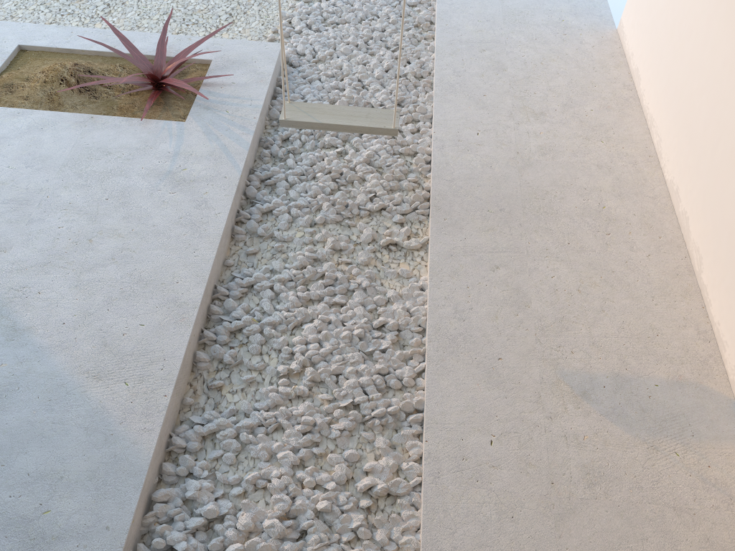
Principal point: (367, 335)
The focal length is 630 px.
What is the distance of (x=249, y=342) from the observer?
7.68 feet

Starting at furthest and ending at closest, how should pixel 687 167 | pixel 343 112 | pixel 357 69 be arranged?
pixel 357 69, pixel 687 167, pixel 343 112

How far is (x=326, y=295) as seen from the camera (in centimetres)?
247

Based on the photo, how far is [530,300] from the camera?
245 cm

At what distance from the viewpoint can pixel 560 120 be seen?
3.18 metres

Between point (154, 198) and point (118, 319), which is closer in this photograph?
point (118, 319)

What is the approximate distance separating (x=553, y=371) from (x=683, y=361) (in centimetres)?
49

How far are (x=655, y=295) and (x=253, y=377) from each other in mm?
1583

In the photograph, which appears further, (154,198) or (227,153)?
(227,153)

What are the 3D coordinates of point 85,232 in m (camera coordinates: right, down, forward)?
(-1.11, -0.41, 2.50)

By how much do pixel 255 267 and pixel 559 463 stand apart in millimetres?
1381

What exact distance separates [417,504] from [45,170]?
210 centimetres

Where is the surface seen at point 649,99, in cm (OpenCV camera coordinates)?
(142, -119, 319)

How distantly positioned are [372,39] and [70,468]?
9.52 feet

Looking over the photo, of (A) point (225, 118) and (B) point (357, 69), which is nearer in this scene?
(A) point (225, 118)

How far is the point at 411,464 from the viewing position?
2.03 m

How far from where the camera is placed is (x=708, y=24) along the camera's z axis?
8.67 ft

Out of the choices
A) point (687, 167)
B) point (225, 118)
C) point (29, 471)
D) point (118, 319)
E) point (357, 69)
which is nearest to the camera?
point (29, 471)

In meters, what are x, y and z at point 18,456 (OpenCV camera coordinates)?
(-1.05, 0.37, 1.91)

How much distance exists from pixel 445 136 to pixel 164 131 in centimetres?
132

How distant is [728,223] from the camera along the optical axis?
2352mm

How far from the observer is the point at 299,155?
119 inches

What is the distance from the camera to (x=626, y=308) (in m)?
2.44
